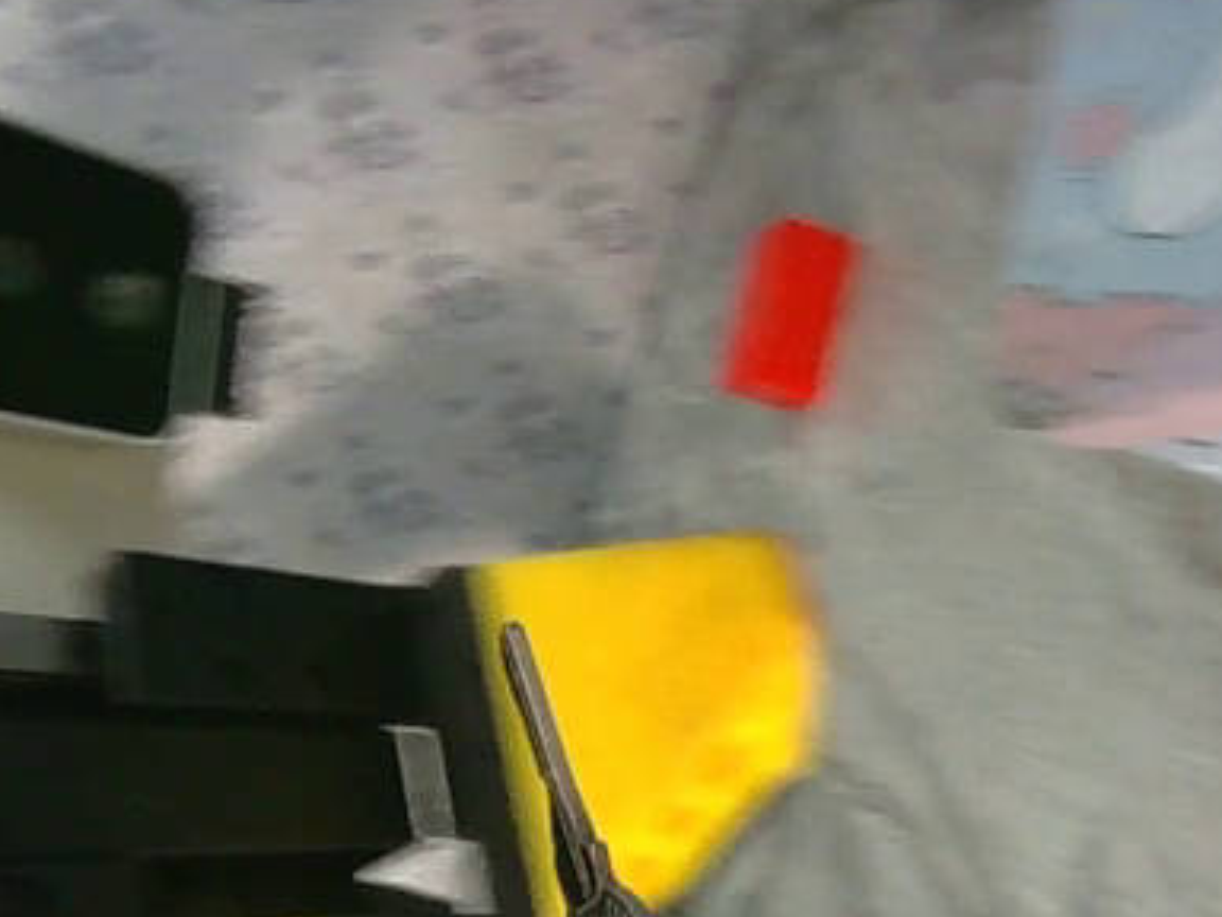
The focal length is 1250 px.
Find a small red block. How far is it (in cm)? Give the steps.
Location: (793, 284)
Edge pixels: (766, 403), (811, 223)
Span in the image = sqrt((811 - 766)^2 + (403 - 223)^2) = 186 px
Real span: about 6.4 cm
Depth = focal length * real span / span in the image = 1250 * 6.4 / 186 = 43.0 cm
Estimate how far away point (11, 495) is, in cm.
17.9
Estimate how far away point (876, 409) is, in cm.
39.9
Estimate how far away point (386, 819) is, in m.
0.19
